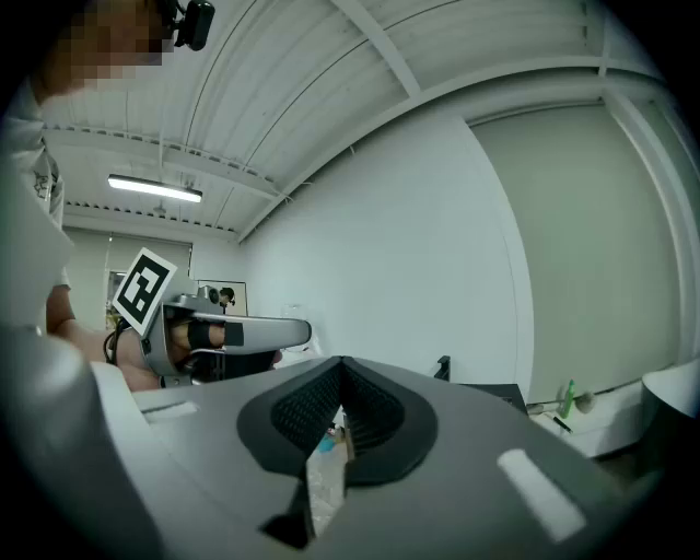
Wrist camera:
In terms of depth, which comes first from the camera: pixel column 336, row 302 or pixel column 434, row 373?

Closer: pixel column 434, row 373

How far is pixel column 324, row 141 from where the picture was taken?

Close to 1.45 meters.

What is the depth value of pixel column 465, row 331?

Pixel column 465, row 331 sits about 0.80 meters away.

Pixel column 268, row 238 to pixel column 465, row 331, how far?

Looks like 2.76 meters.

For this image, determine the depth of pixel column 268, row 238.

It's about 2.49 meters away.

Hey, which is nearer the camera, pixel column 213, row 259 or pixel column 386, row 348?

Closer: pixel column 386, row 348

